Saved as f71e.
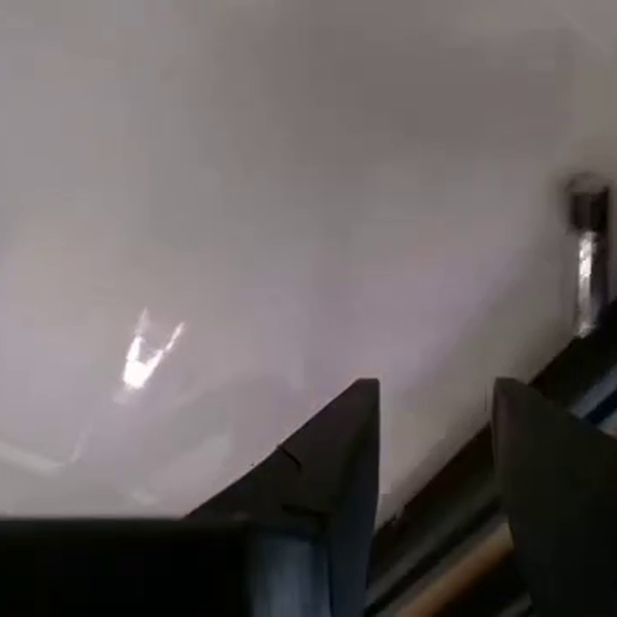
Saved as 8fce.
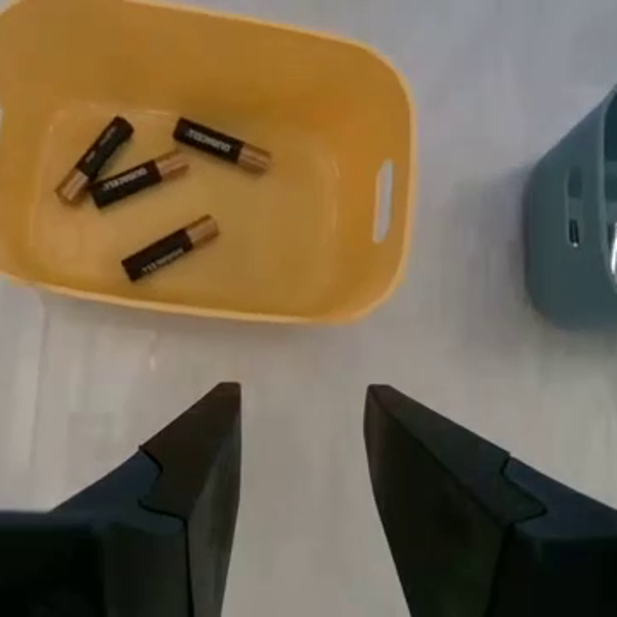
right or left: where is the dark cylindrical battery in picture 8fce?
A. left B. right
A. left
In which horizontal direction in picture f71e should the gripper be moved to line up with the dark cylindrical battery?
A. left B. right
B. right
